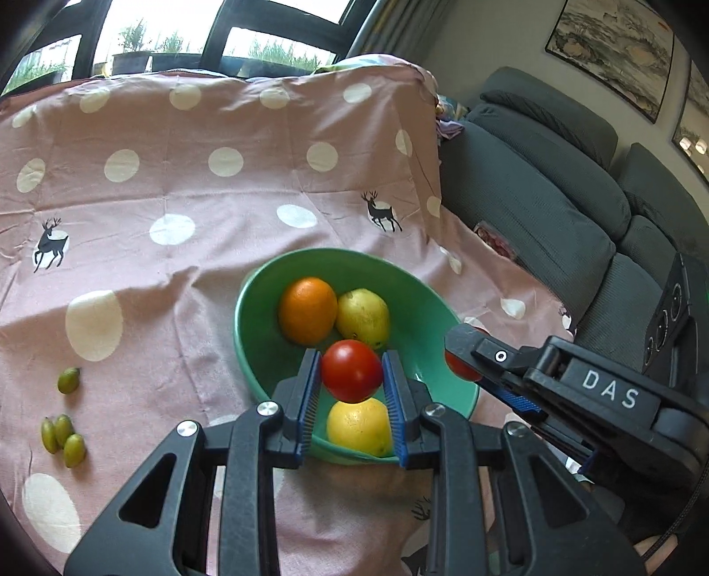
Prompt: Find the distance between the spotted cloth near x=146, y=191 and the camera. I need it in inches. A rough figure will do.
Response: About 12 in.

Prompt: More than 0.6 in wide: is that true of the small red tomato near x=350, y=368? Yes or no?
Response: Yes.

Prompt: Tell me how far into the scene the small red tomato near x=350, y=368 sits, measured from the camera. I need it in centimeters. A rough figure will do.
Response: About 11 cm.

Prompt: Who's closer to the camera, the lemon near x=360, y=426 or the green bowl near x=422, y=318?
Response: The lemon.

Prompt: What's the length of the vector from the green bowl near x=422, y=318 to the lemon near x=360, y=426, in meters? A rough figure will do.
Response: About 0.14 m.

